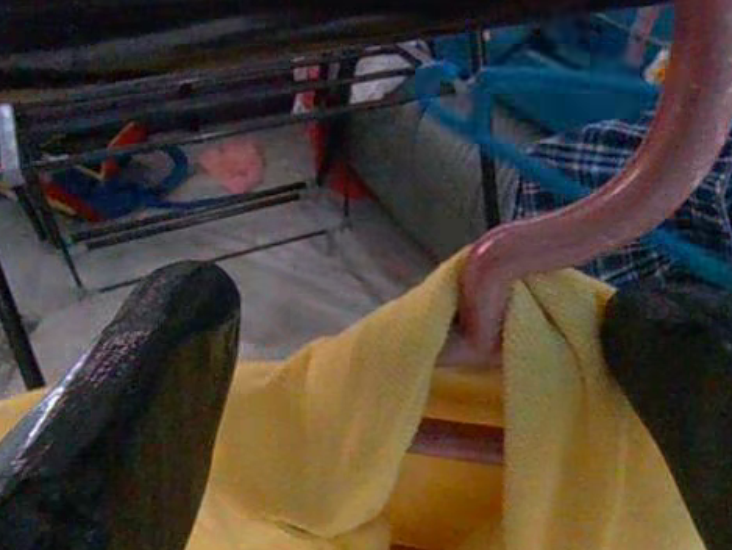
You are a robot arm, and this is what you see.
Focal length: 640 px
1. Is pixel [80, 383] in excess of 10 cm from the lens? Return JSON.
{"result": false}
2. Work out how far pixel [607, 396] is from the camera's viewpoint. Answer in cm. Return JSON.
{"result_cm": 9.5}
3. Determine whether pixel [665, 444] is located at a distance greater than 16 cm from the camera. Return JSON.
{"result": false}
